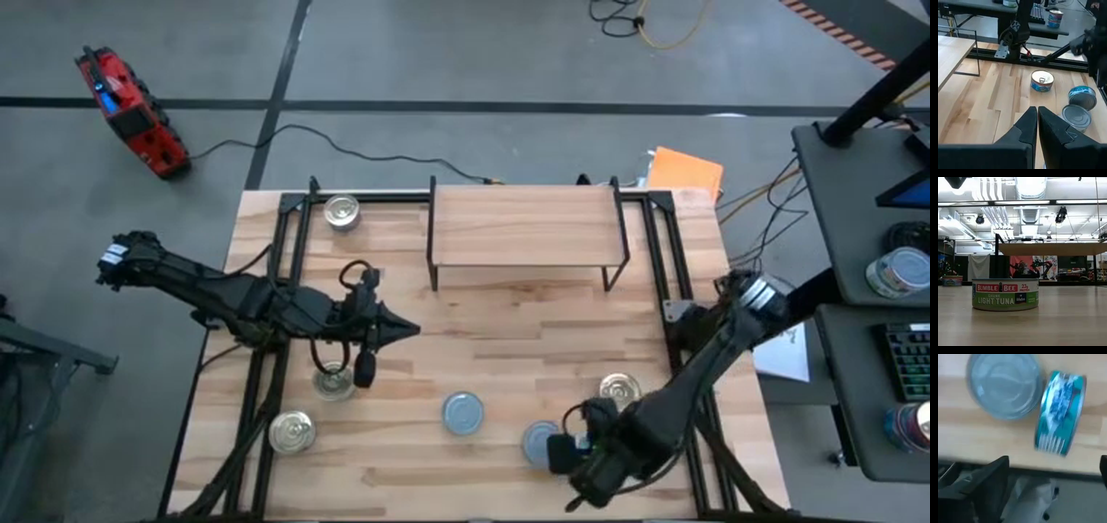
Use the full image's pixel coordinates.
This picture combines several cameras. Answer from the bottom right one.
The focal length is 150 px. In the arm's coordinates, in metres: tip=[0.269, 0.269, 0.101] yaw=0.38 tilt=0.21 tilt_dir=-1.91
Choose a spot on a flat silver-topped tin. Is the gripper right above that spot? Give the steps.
Flat silver-topped tin: at (1003, 384)
Spot straight below the gripper: (1060, 444)
Offset right in the image ≈ -0.066 m
Offset up in the image ≈ 0.038 m
Image right, in the arm's axes = (cos(yaw), sin(yaw)) = (cos(0.38), sin(0.38)) = (0.929, 0.371)
Image up, in the arm's axes = (-sin(yaw), cos(yaw)) = (-0.371, 0.929)
Move = offset right · image right + offset up · image up = -0.066 · (0.929, 0.371) + 0.038 · (-0.371, 0.929) = (-0.075, 0.011) m
Goal = tip + move = (0.269, 0.269) + (-0.075, 0.011) = (0.194, 0.280) m
Length of the move = √((-0.075)² + 0.011²) = 0.076 m
Lined up (within 0.02 m)? 0.076 ≥ 0.02, so no
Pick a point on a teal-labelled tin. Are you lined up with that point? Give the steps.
Teal-labelled tin: at (1059, 413)
Spot straight below the gripper: (1060, 444)
Offset right in the image ≈ -0.002 m
Offset up in the image ≈ 0.027 m
Image right, in the arm's axes = (cos(yaw), sin(yaw)) = (cos(0.38), sin(0.38)) = (0.929, 0.371)
Image up, in the arm's axes = (-sin(yaw), cos(yaw)) = (-0.371, 0.929)
Move = offset right · image right + offset up · image up = -0.002 · (0.929, 0.371) + 0.027 · (-0.371, 0.929) = (-0.012, 0.024) m
Goal = tip + move = (0.269, 0.269) + (-0.012, 0.024) = (0.257, 0.293) m
Length of the move = √((-0.012)² + 0.024²) = 0.027 m
Lined up (within 0.02 m)? 0.027 ≥ 0.02, so no
